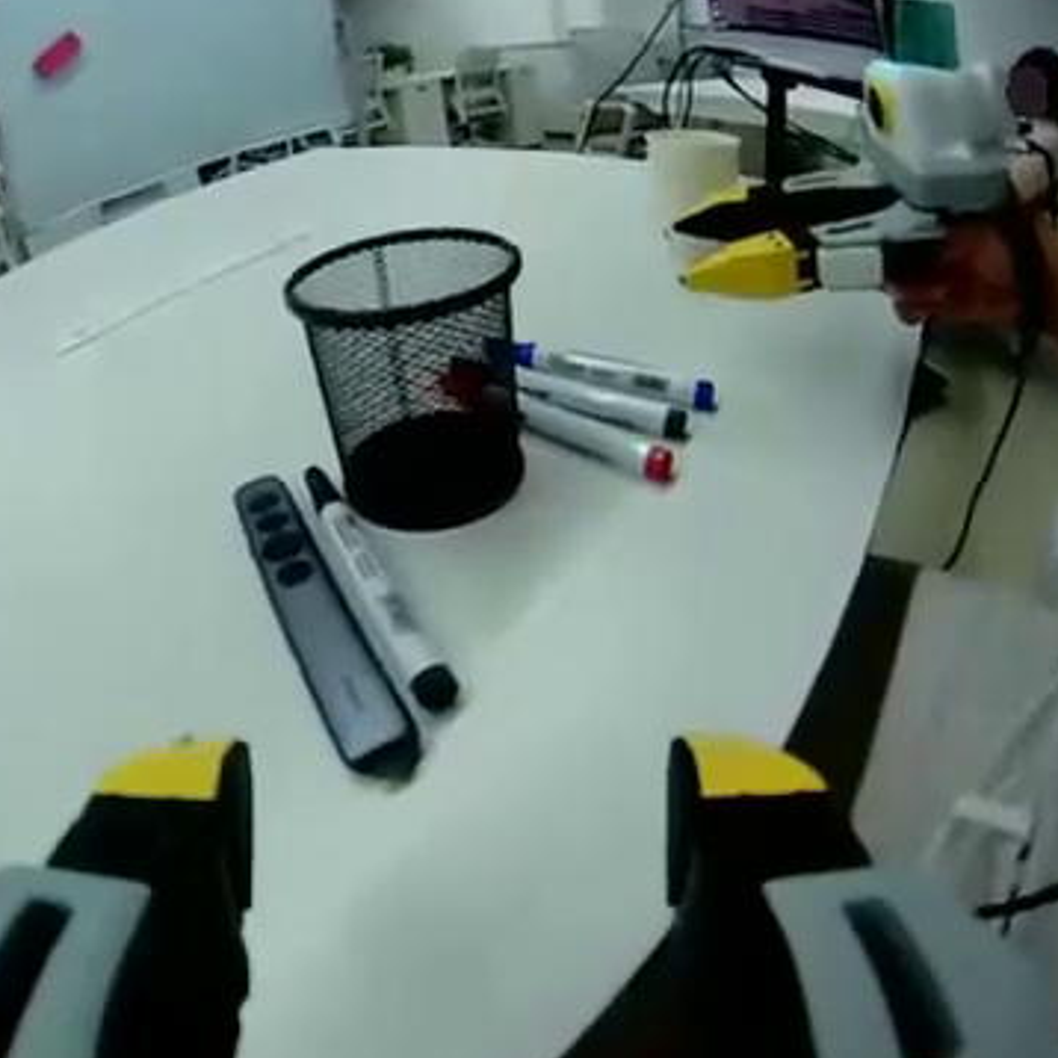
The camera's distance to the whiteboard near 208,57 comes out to 1.15 m.
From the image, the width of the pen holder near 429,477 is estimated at 0.07 m.
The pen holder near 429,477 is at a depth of 0.24 m.
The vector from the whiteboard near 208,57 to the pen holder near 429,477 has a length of 1.40 m.
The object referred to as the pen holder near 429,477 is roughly 0.13 m long.
